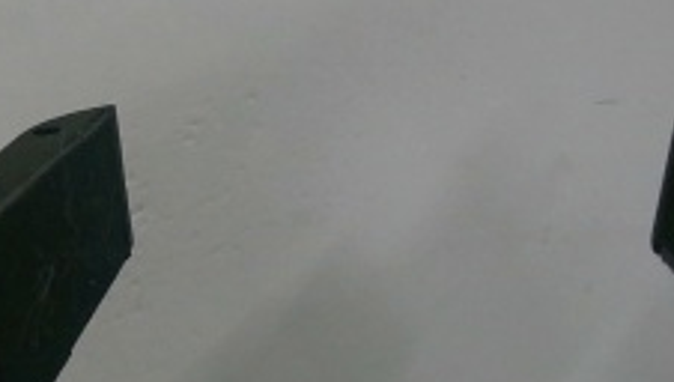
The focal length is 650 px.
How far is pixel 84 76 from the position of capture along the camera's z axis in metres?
0.176

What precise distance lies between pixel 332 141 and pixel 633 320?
0.271 ft

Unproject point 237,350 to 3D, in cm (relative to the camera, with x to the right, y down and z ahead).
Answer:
(-2.2, 3.5, 14.4)

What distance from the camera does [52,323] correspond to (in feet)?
0.268

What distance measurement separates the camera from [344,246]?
0.154 meters

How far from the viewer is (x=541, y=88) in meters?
0.173

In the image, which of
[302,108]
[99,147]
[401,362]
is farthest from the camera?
[302,108]

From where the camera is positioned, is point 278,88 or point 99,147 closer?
point 99,147

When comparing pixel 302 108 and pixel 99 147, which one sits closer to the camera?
pixel 99 147

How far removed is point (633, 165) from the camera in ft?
0.532

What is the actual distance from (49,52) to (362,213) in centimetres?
9.9

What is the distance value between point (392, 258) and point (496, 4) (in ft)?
0.277

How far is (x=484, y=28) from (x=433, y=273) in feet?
0.246

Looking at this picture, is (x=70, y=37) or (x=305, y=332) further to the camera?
(x=70, y=37)

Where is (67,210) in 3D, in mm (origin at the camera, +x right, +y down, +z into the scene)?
(-35, 2, 84)

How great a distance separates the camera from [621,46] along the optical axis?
0.585ft

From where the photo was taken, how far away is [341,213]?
0.517ft

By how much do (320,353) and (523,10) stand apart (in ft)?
0.370

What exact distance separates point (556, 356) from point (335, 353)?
0.048 meters

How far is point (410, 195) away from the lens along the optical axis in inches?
6.26

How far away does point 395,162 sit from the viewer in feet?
0.536

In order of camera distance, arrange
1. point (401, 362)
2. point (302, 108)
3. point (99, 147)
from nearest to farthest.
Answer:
1. point (99, 147)
2. point (401, 362)
3. point (302, 108)

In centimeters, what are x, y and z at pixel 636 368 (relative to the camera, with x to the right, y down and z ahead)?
(6.5, 3.9, 14.1)
